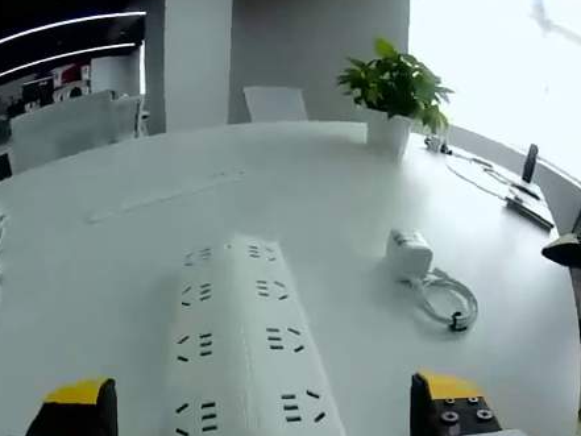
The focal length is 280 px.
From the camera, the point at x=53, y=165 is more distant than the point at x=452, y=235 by 20.2 centimetres.
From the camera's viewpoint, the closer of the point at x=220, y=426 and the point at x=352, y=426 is the point at x=220, y=426.
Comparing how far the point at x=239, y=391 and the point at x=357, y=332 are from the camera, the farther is the point at x=357, y=332.
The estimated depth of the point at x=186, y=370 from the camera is 12.8 centimetres.
